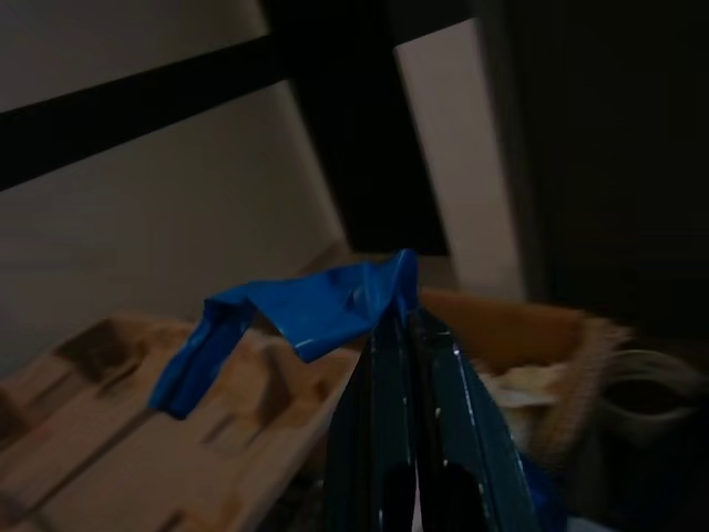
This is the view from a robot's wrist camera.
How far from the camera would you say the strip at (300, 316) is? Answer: About 4.5in.
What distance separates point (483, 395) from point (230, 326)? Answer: About 3.3in.
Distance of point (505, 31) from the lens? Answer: About 33.6in.
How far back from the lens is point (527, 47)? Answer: About 33.4in.
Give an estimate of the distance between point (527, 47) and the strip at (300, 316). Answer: About 35.8in.
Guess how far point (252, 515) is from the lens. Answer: About 8.7in.
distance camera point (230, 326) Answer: About 5.3in.
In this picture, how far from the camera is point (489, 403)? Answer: About 3.0in.
